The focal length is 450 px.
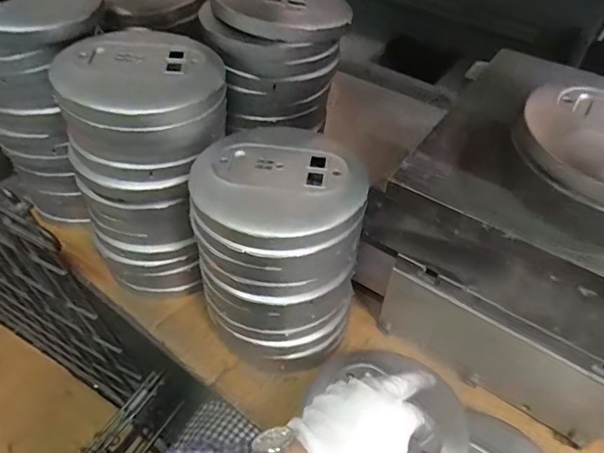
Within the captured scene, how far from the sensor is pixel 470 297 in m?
0.378

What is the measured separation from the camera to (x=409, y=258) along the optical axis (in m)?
0.400

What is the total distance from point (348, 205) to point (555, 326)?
185 mm

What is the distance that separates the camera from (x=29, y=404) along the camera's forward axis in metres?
1.098

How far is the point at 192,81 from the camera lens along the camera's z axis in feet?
1.203

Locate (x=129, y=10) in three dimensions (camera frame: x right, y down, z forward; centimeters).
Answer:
(-17.0, -21.2, 44.8)

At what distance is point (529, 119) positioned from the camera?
0.325 meters

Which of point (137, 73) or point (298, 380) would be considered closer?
point (137, 73)

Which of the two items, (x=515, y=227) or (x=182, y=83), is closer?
(x=515, y=227)

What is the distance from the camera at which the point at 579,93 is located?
33.2 centimetres

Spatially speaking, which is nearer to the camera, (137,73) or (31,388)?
(137,73)

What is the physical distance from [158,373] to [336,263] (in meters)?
0.500

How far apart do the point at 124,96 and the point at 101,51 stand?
0.156ft

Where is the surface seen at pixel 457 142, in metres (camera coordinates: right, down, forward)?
(0.126, -0.068, 0.369)

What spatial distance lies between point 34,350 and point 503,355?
111.6cm

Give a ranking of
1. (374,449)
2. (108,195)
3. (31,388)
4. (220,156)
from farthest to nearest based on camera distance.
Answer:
1. (31,388)
2. (108,195)
3. (220,156)
4. (374,449)

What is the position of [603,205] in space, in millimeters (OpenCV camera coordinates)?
(197, -14, 298)

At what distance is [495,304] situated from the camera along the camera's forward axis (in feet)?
1.208

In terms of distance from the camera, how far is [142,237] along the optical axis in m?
0.448

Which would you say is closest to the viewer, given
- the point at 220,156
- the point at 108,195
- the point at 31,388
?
the point at 220,156

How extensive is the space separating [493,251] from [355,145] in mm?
238

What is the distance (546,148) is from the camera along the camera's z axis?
1.032 feet
